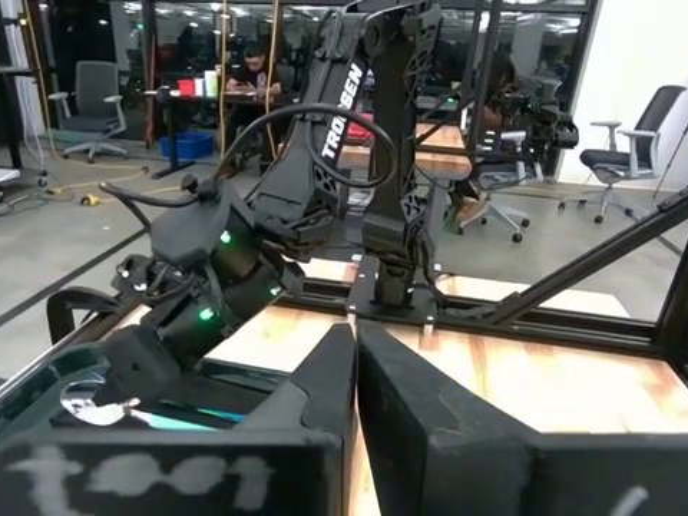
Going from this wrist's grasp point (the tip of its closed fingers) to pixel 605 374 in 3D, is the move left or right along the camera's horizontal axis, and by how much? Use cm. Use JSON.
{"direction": "right", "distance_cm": 31.9}

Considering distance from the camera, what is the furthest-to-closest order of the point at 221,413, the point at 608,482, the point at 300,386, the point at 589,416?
the point at 589,416, the point at 221,413, the point at 300,386, the point at 608,482

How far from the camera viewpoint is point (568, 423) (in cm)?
50.4

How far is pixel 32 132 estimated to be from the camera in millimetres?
4176

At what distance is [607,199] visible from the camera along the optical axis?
4.154 meters

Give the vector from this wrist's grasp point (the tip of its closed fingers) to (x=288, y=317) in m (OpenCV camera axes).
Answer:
(-0.084, 0.065, 0.553)

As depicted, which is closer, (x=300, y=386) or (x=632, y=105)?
(x=300, y=386)

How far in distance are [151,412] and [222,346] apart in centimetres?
14.4

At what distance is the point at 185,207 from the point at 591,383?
0.509 m

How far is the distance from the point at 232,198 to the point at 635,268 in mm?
3416

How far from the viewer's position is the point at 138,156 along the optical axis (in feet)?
16.055

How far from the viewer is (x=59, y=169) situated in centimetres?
424.6

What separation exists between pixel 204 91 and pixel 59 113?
1.608 m

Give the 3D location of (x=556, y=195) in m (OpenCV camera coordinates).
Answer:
(2.029, -0.596, 4.571)

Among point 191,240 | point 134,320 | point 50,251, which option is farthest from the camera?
point 50,251

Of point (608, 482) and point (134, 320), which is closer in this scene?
point (608, 482)

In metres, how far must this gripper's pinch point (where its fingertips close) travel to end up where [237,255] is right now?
0.271

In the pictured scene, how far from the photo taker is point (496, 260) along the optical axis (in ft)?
10.093

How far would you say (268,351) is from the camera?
1.906ft

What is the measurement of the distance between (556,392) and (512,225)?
321.4 centimetres

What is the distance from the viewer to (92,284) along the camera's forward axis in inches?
94.97

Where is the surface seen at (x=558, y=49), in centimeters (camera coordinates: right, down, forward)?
(186.1, -181.9, 415.9)

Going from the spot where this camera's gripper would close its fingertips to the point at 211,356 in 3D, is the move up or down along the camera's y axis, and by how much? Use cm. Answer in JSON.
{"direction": "down", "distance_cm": 10.1}

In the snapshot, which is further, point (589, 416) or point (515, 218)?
point (515, 218)

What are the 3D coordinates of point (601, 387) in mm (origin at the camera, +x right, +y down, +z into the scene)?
(305, 155, 568)

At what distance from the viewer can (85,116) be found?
4.563 m

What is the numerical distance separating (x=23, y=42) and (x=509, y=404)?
4.853 m
